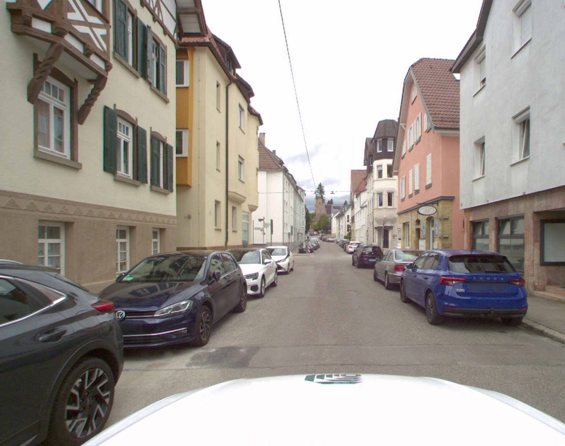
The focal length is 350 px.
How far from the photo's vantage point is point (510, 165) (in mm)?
9849

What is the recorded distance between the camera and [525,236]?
9168 mm

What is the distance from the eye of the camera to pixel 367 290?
36.5 feet

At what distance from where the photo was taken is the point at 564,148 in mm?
7494

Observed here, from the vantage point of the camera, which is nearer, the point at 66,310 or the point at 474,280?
the point at 66,310

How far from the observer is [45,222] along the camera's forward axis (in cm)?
795

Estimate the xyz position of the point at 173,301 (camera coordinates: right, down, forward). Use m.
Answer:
(-1.50, 1.11, 5.04)

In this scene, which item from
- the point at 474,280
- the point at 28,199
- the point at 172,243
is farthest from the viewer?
the point at 172,243

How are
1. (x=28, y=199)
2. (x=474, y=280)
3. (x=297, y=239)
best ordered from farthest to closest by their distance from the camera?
(x=297, y=239)
(x=28, y=199)
(x=474, y=280)

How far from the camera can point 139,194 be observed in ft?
36.5

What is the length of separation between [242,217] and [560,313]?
18.8 metres

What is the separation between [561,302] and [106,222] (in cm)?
1150

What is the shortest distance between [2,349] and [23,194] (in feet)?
19.5

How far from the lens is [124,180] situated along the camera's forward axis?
1024 cm

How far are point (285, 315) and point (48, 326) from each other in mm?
5297

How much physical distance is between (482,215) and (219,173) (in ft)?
41.4

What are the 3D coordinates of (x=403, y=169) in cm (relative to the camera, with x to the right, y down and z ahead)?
(933, -401, 2560)

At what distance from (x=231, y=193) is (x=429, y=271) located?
48.2 feet

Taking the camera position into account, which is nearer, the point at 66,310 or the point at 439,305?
the point at 66,310

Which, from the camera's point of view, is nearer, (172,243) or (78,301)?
(78,301)

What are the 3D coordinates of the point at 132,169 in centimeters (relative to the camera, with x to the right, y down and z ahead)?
(-431, -151, 1095)

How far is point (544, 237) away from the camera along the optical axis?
28.7 feet

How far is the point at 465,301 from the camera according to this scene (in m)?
5.62
